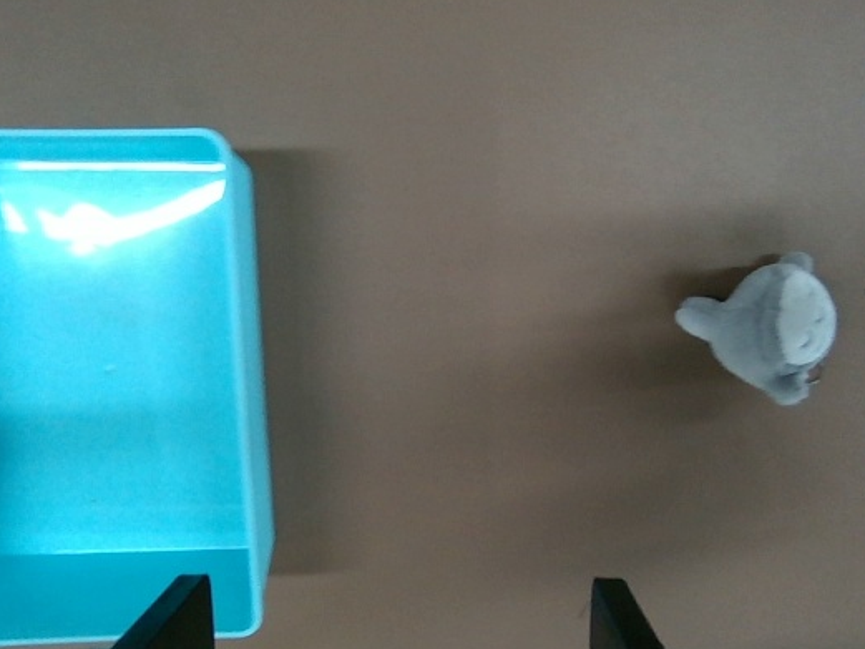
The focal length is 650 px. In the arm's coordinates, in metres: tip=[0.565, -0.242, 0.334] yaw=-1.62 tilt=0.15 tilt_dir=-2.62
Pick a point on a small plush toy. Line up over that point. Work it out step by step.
Small plush toy: at (771, 334)
Going straight down, the gripper lands at: (392, 358)
Gap right in the image ≈ 0.261 m
Gap up in the image ≈ 0.021 m
Image right, in the arm's axes = (cos(yaw), sin(yaw)) = (cos(-1.62), sin(-1.62)) = (-0.049, -0.999)
Image up, in the arm's axes = (-sin(yaw), cos(yaw)) = (0.999, -0.049)
Move = gap right · image right + gap up · image up = 0.261 · (-0.049, -0.999) + 0.021 · (0.999, -0.049) = (0.008, -0.262) m
New position = tip + move = (0.565, -0.242) + (0.008, -0.262) = (0.573, -0.504) m
Distance to move = √(0.008² + (-0.262)²) = 0.262 m
Lined up already (within 0.02 m)? 0.262 ≥ 0.02, so no
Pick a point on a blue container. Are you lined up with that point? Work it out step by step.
Blue container: at (88, 429)
Going straight down, the gripper lands at: (392, 358)
Gap right in the image ≈ -0.234 m
Gap up in the image ≈ -0.047 m
Image right, in the arm's axes = (cos(yaw), sin(yaw)) = (cos(-1.62), sin(-1.62)) = (-0.049, -0.999)
Image up, in the arm's axes = (-sin(yaw), cos(yaw)) = (0.999, -0.049)
Move = gap right · image right + gap up · image up = -0.234 · (-0.049, -0.999) + (-0.047) · (0.999, -0.049) = (-0.035, 0.236) m
New position = tip + move = (0.565, -0.242) + (-0.035, 0.236) = (0.530, -0.006) m
Distance to move = √((-0.035)² + 0.236²) = 0.239 m
Lined up (within 0.02 m)? 0.239 ≥ 0.02, so no
